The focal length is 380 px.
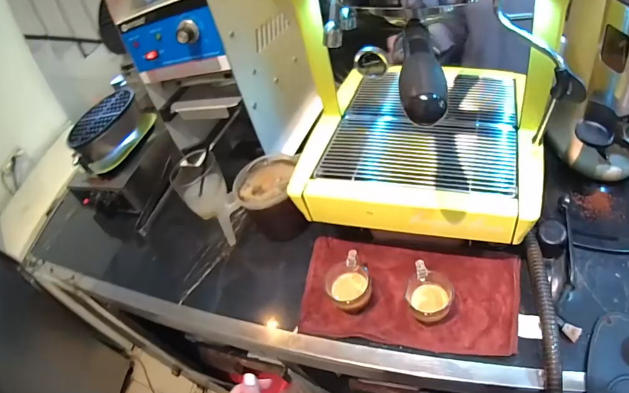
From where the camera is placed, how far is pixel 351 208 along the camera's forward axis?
45.7 centimetres

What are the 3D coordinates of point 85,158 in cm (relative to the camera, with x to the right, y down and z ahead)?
(-47.6, -9.2, 68.4)

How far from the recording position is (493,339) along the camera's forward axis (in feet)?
1.298

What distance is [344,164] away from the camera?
1.598 feet

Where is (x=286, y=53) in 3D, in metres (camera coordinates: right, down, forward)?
(-0.059, -0.249, 0.637)

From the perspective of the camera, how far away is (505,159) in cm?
43.0

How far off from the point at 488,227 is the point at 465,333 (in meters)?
0.135

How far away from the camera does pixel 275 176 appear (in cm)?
57.2

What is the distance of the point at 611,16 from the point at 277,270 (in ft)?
1.897

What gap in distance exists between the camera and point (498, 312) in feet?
1.373

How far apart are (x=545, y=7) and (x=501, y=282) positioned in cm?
34.9

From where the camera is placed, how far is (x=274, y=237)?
1.985 feet

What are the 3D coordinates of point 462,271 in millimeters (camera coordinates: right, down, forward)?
(194, 99, 472)

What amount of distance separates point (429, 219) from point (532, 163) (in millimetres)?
149

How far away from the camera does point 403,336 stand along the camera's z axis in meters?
0.433

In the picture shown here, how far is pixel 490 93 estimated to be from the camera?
0.533m
